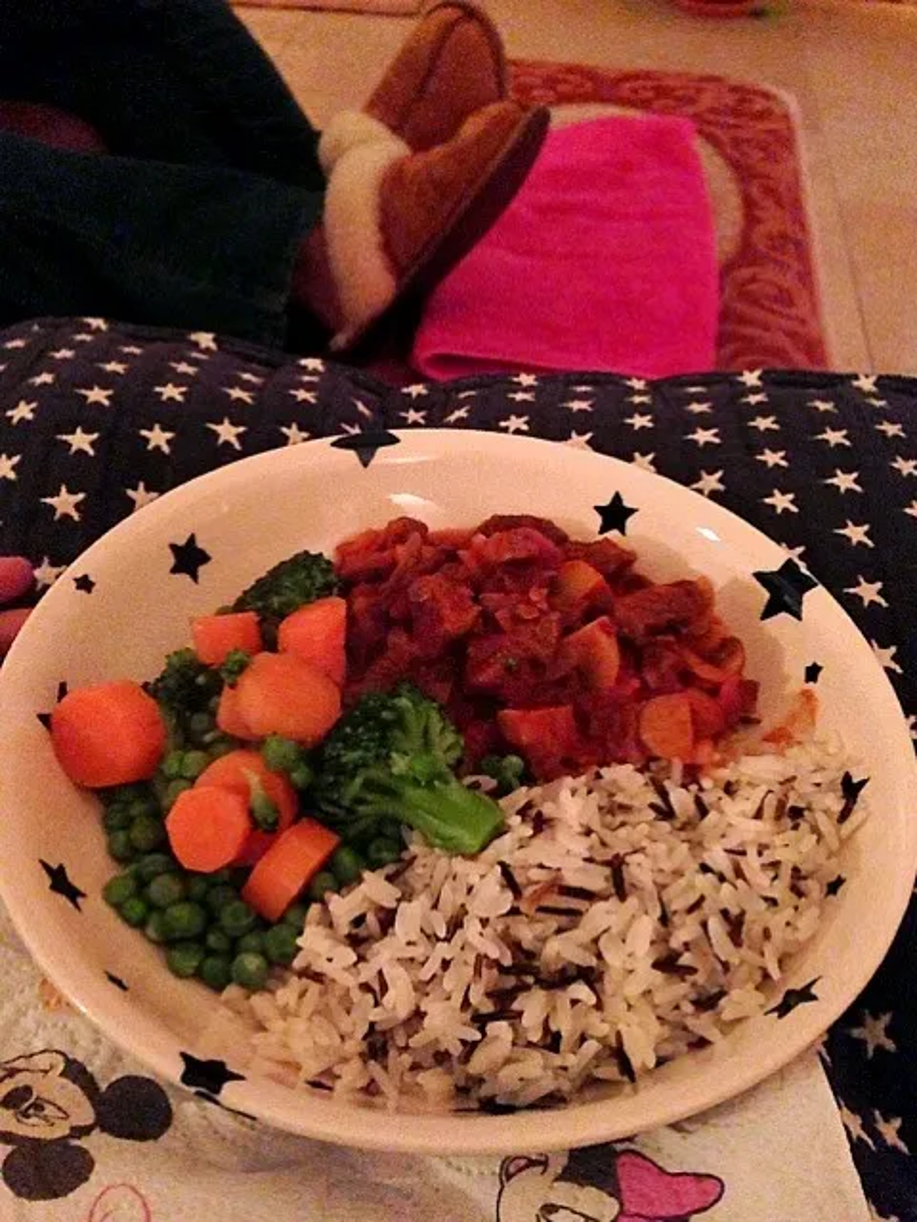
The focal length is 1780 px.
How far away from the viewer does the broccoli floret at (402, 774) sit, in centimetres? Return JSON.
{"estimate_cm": 49}
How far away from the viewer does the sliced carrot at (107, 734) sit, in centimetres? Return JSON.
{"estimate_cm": 50}
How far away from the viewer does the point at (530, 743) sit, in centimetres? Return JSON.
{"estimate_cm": 51}
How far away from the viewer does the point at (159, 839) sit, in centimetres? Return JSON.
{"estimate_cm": 50}
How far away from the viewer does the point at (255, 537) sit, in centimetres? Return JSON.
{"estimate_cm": 56}
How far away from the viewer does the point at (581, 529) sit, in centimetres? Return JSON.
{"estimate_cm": 56}
